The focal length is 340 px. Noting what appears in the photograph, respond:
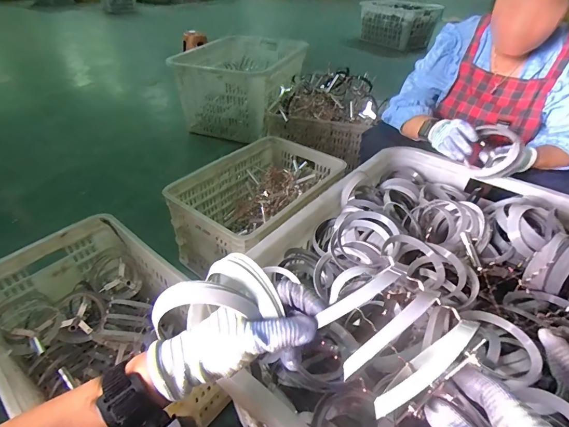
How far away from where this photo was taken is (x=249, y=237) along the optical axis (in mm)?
842

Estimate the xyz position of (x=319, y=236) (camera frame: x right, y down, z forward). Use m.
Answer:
(0.077, 0.052, 0.766)

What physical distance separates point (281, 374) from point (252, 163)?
866 mm

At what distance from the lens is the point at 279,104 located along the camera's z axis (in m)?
1.498

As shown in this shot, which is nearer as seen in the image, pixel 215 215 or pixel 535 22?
pixel 535 22

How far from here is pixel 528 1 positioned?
0.761 metres

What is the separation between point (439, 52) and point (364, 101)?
57.2 cm

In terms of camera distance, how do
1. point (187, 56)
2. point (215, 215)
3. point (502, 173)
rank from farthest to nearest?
point (187, 56), point (215, 215), point (502, 173)

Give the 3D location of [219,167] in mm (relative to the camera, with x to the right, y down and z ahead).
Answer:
(-223, -157, 1121)

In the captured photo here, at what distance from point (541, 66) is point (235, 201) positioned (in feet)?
3.260

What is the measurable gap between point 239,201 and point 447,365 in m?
1.048

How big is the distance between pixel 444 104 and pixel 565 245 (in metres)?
0.570

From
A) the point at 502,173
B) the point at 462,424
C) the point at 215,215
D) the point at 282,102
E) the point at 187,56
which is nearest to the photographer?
the point at 462,424

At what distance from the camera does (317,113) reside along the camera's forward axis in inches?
58.16

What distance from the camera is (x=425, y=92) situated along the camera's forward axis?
3.353 feet

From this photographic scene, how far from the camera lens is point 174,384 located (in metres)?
0.274

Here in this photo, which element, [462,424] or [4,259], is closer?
[462,424]

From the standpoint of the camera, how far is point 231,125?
6.034ft

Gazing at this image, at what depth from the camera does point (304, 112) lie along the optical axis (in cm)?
148.4

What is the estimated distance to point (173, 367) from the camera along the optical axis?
0.279 metres

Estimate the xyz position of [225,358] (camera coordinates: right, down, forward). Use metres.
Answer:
(-0.049, 0.119, 0.275)

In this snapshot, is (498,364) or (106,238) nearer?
(498,364)

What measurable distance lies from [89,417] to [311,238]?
557 mm
